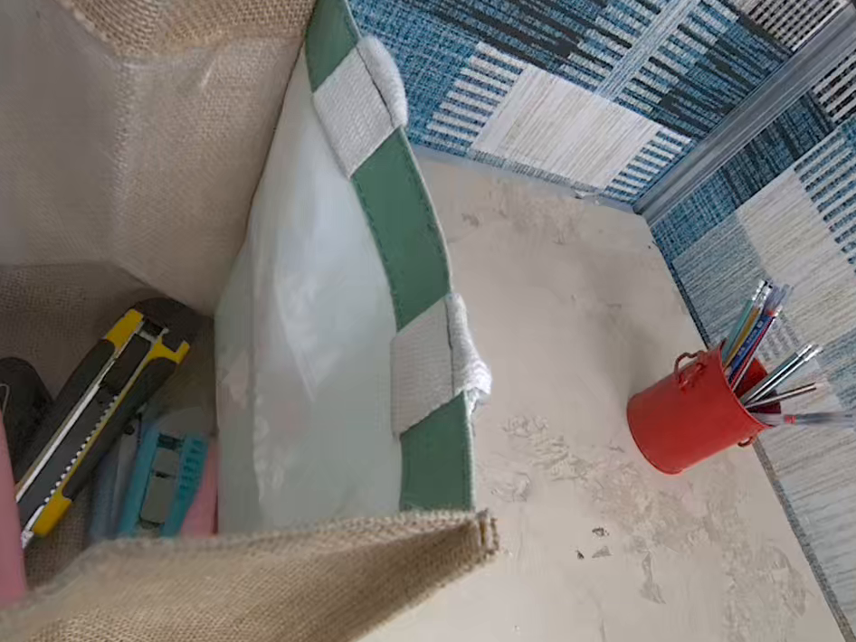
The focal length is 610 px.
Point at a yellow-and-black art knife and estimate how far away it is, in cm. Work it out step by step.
Pixel: (101, 406)
Endpoints: (18, 510), (176, 303)
Size in the image = √((176 − 18)² + (510 − 303)²) = 260 px
Physical size ≈ 13.5 cm
Depth = focal length × physical size ÷ size in the image = 610 × 13.5 ÷ 260 = 31.7 cm
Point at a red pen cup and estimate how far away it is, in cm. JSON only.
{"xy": [694, 420], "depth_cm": 60.2}
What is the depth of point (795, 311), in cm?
81.0
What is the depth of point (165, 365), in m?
0.36
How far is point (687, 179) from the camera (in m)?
0.88
